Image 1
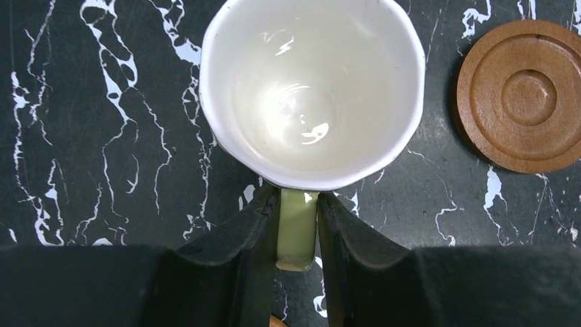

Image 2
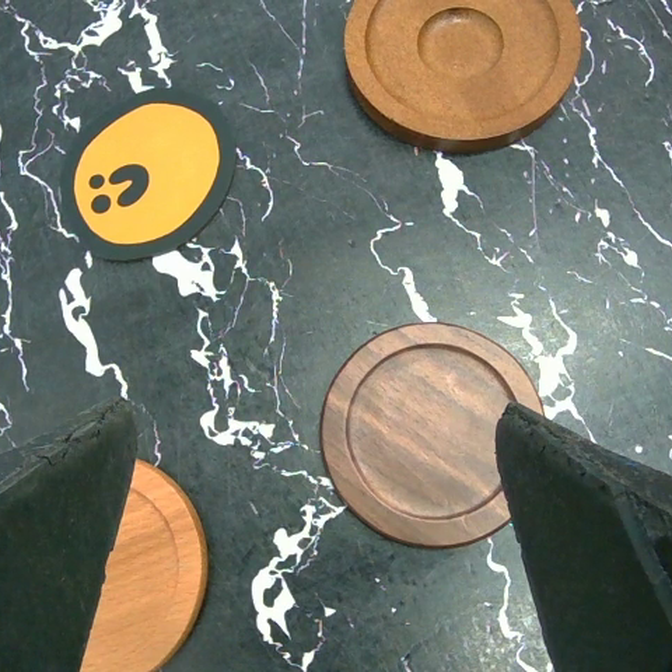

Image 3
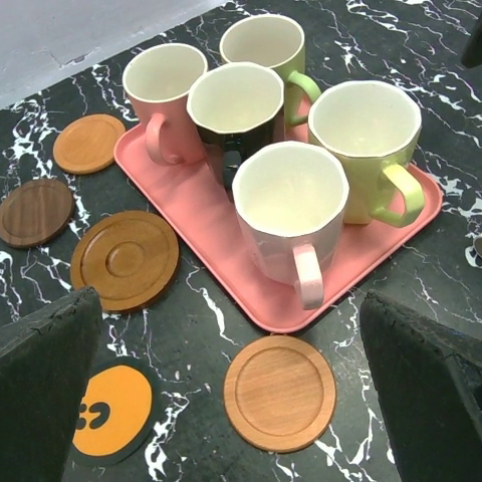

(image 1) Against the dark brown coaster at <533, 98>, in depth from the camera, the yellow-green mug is closer.
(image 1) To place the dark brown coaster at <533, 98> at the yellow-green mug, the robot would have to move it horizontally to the left in the image.
